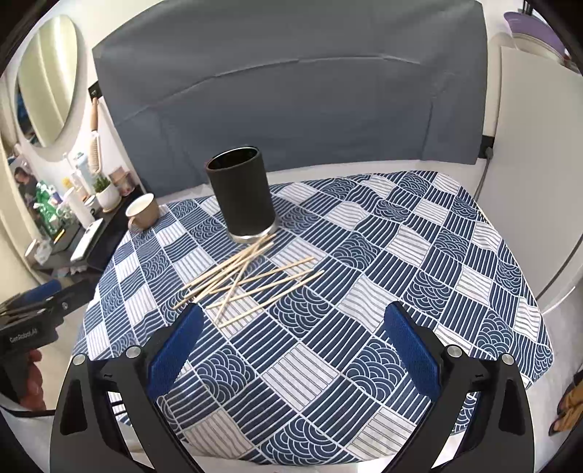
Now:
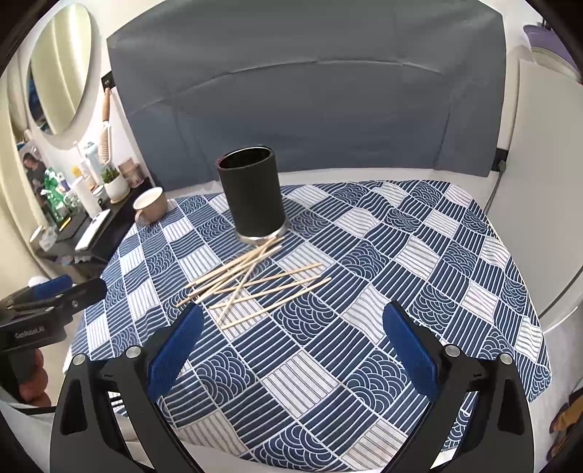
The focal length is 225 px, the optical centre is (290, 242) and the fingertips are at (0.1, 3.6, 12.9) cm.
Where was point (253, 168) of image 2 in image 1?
[241, 168]
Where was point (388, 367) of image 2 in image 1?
[386, 354]
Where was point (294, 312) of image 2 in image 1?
[289, 306]
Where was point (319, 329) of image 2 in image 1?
[315, 322]
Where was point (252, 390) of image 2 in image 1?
[253, 386]
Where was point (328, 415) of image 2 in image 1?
[329, 406]
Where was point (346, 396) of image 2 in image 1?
[347, 386]
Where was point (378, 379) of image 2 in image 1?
[377, 367]
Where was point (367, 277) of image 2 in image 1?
[359, 267]
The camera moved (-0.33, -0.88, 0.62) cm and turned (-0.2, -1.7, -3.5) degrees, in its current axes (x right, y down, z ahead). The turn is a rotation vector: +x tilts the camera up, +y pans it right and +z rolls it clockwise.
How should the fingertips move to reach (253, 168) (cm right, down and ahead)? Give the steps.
Same point in image 1: (241, 168)
Lens distortion: small
With the camera's turn undone = (241, 168) rotated by (0.2, 1.7, 3.5) degrees = (252, 165)
Disparity in y = 165 - 168 = -3 px, too small to triangulate
Depth by eye ≈ 34.1 cm
Right of the camera ≈ -6.0 cm
Down from the camera ≈ -11.7 cm
Offset = (right, down, depth) - fingertips = (-6.0, -11.7, 34.1) - (0.1, 3.6, 12.9) = (-6.1, -15.3, 21.2) cm
Between the fingers? no
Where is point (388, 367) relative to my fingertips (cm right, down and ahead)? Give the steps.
Same point in image 1: (386, 354)
Lens distortion: too large to triangulate
Depth by eye ≈ 24.6 cm
Right of the camera ≈ 13.0 cm
Down from the camera ≈ 16.8 cm
Offset = (right, down, depth) - fingertips = (13.0, 16.8, 24.6) - (0.1, 3.6, 12.9) = (12.9, 13.2, 11.7) cm
Between the fingers? no
